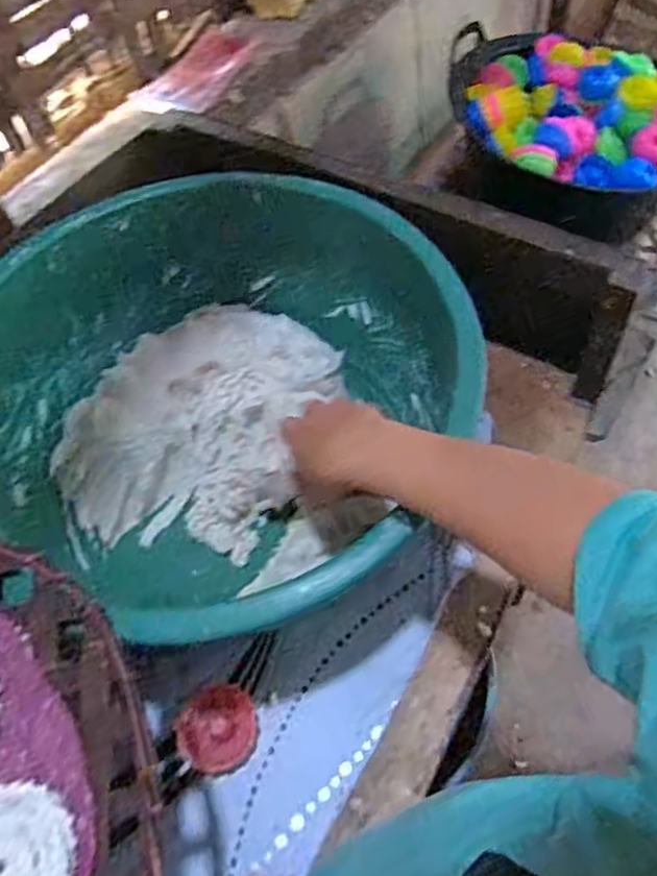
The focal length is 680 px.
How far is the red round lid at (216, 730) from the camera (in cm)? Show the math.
Edge pixels: (216, 685), (216, 777)
True span ≈ 7.4 cm
Span in the image = 777 − 685 = 92 px
Distance = focal length × true span ÷ span in the image = 680 × 7.4 ÷ 92 = 54.7 cm
